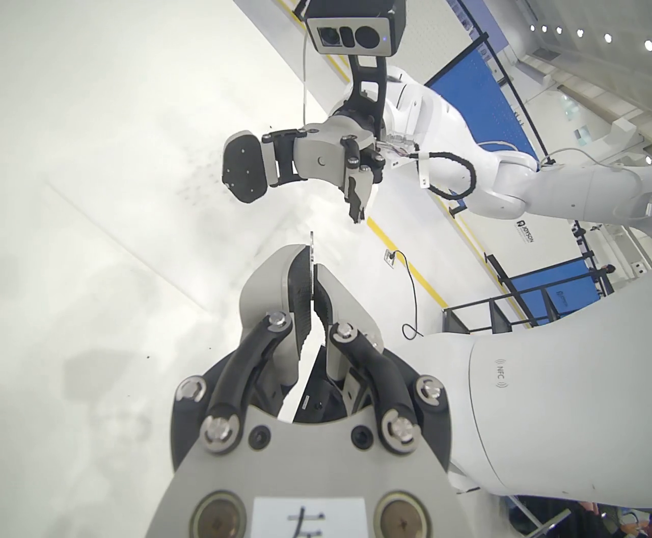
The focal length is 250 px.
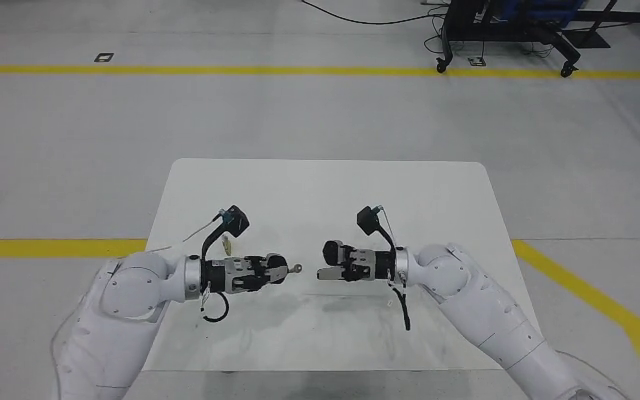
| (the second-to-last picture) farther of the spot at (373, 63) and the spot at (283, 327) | the spot at (373, 63) |
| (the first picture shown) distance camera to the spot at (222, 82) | 15.6 in |
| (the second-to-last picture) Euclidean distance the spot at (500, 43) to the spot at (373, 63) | 203.1 in |
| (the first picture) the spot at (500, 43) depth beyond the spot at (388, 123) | 118.5 in |
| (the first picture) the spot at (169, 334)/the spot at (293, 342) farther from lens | the spot at (169, 334) |
